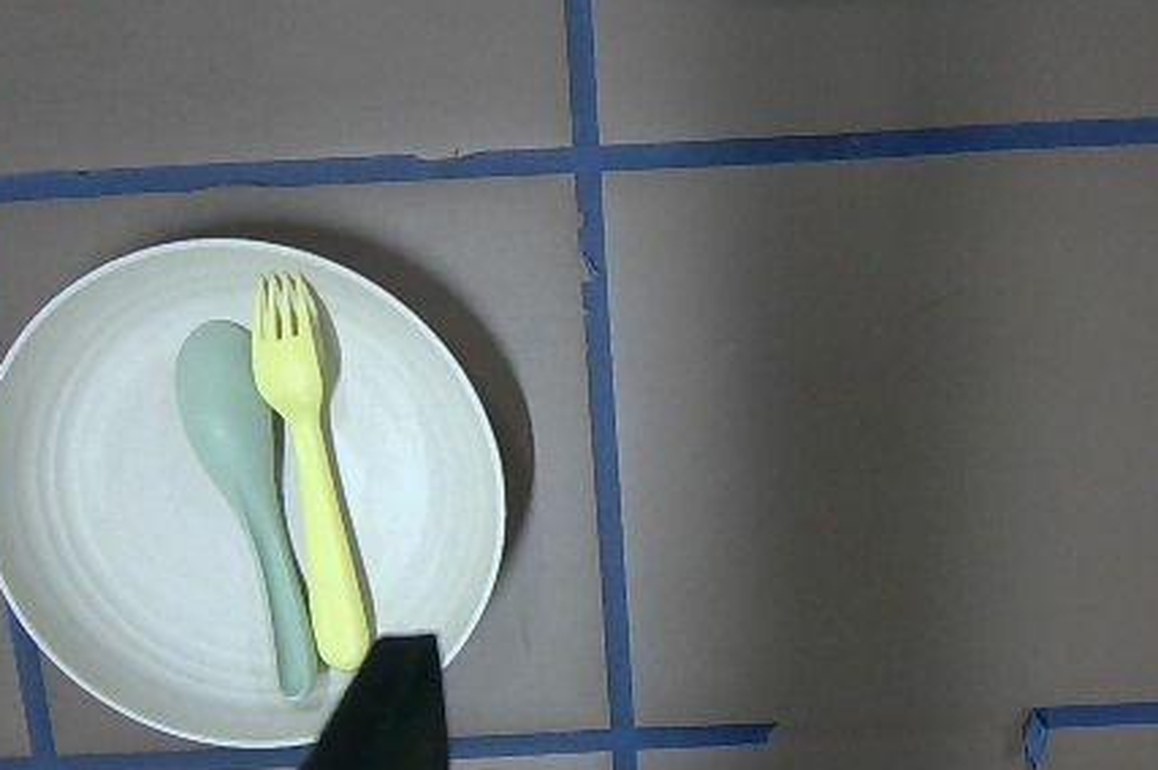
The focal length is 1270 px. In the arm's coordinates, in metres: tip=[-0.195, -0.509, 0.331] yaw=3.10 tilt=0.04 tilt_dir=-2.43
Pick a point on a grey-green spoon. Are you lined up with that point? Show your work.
Grey-green spoon: pixel (229, 421)
Where the gripper would land: (755, 305)
Gap right in the image: about -0.196 m
Gap up in the image: about -0.038 m
Image right, in the arm's axes = (cos(yaw), sin(yaw)) = (cos(3.10), sin(3.10)) = (-0.999, 0.042)
Image up, in the arm's axes = (-sin(yaw), cos(yaw)) = (-0.042, -0.999)
Move = gap right * image right + gap up * image up = -0.196 * (-0.999, 0.042) + (-0.038) * (-0.042, -0.999) = (0.197, 0.030) m
Target = tip + move = (-0.195, -0.509) + (0.197, 0.030) = (0.002, -0.479) m
Distance to move = sqrt(0.197^2 + 0.030^2) = 0.199 m
Lined up (within 0.02 m)? 0.199 >= 0.02, so no
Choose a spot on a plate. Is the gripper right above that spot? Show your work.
Plate: pixel (115, 543)
Where the gripper would land: (755, 305)
Gap right in the image: about -0.251 m
Gap up in the image: about -0.091 m
Image right, in the arm's axes = (cos(yaw), sin(yaw)) = (cos(3.10), sin(3.10)) = (-0.999, 0.042)
Image up, in the arm's axes = (-sin(yaw), cos(yaw)) = (-0.042, -0.999)
Move = gap right * image right + gap up * image up = -0.251 * (-0.999, 0.042) + (-0.091) * (-0.042, -0.999) = (0.255, 0.080) m
Target = tip + move = (-0.195, -0.509) + (0.255, 0.080) = (0.060, -0.429) m
Distance to move = sqrt(0.255^2 + 0.080^2) = 0.267 m
Lined up (within 0.02 m)? 0.267 >= 0.02, so no
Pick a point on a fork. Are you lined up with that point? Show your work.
Fork: pixel (283, 340)
Where the gripper would land: (755, 305)
Gap right in the image: about -0.172 m
Gap up in the image: about -0.007 m
Image right, in the arm's axes = (cos(yaw), sin(yaw)) = (cos(3.10), sin(3.10)) = (-0.999, 0.042)
Image up, in the arm's axes = (-sin(yaw), cos(yaw)) = (-0.042, -0.999)
Move = gap right * image right + gap up * image up = -0.172 * (-0.999, 0.042) + (-0.007) * (-0.042, -0.999) = (0.172, 0.000) m
Target = tip + move = (-0.195, -0.509) + (0.172, 0.000) = (-0.023, -0.509) m
Distance to move = sqrt(0.172^2 + 0.000^2) = 0.172 m
Lined up (within 0.02 m)? 0.172 >= 0.02, so no
